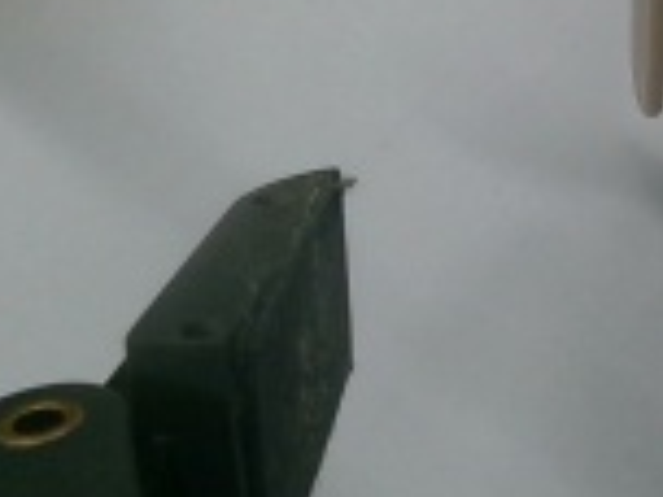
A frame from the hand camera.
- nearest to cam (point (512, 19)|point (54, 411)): Point (54, 411).
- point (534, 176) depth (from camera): 183 mm.
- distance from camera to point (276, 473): 77 mm.
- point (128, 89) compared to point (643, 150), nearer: Point (643, 150).
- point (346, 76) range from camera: 212 mm.
